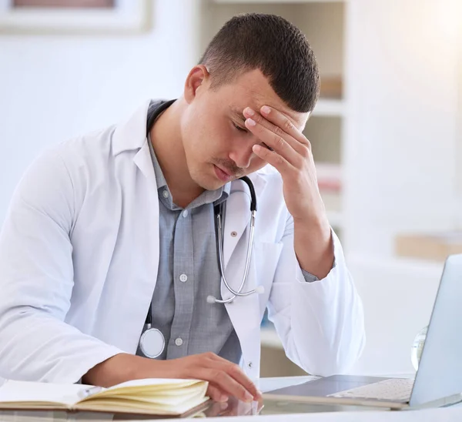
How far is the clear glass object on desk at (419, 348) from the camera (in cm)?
259.5
